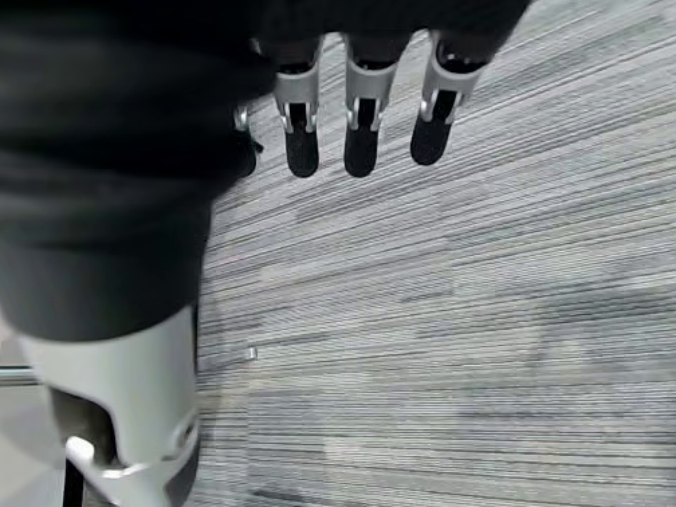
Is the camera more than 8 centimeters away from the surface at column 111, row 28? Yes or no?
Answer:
No.
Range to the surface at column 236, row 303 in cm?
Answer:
86.6
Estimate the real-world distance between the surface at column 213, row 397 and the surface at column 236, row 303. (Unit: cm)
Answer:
20.5
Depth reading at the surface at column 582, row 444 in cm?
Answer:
56.4
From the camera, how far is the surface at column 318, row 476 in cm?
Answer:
72.7
